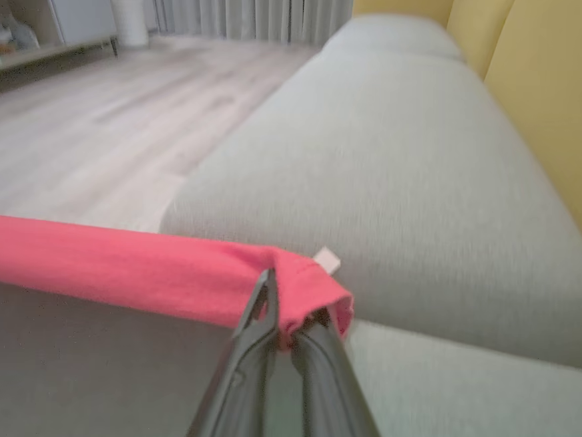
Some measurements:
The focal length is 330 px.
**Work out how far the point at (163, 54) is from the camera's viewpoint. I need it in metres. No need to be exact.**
Approx. 2.67 metres.

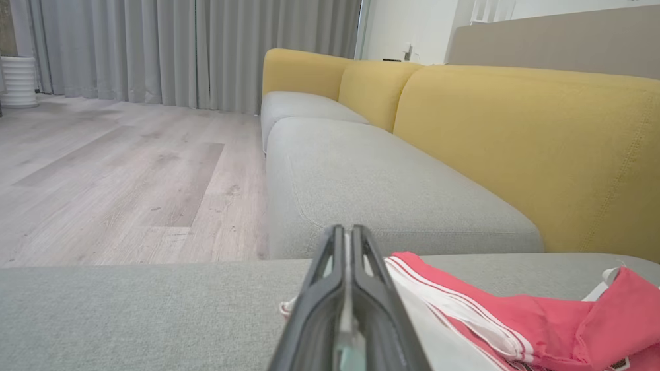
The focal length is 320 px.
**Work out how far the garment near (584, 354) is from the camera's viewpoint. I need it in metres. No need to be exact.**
Approx. 0.23 metres.

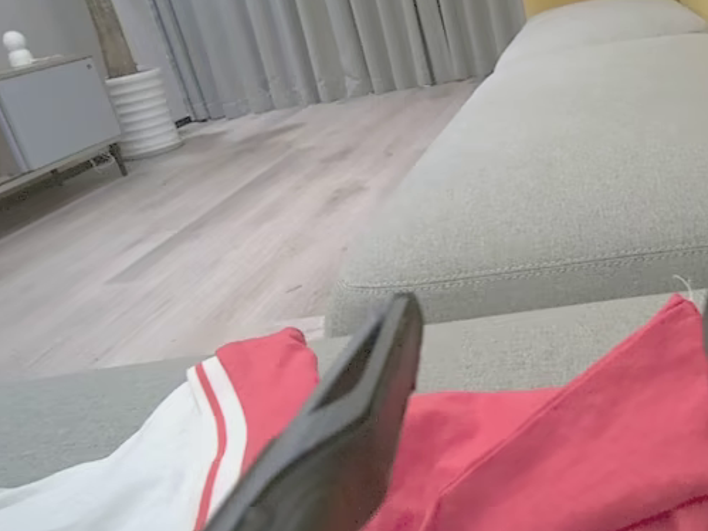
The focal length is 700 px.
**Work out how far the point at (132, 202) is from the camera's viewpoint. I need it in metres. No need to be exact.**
Approx. 2.72 metres.

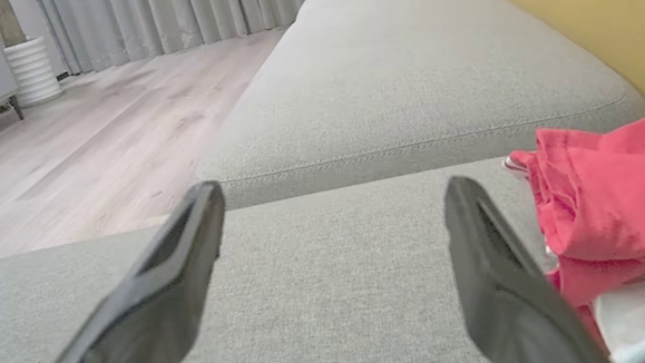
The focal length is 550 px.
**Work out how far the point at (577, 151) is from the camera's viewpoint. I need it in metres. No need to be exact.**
Approx. 0.27 metres.

